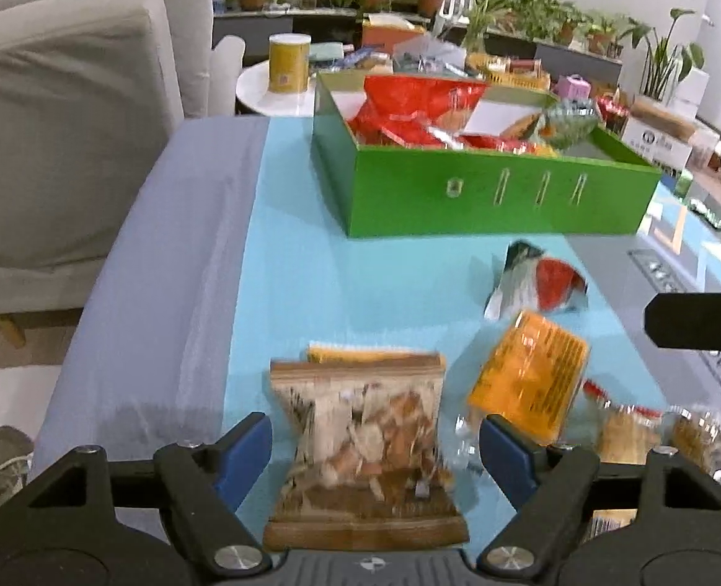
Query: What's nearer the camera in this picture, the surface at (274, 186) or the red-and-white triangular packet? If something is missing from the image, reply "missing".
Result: Should be the red-and-white triangular packet.
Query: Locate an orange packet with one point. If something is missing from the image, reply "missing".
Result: (528, 382)
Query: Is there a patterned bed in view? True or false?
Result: False
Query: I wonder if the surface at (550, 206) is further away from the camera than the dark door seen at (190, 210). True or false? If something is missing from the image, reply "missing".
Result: missing
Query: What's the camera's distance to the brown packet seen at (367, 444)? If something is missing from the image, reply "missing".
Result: 16.8 cm or so.
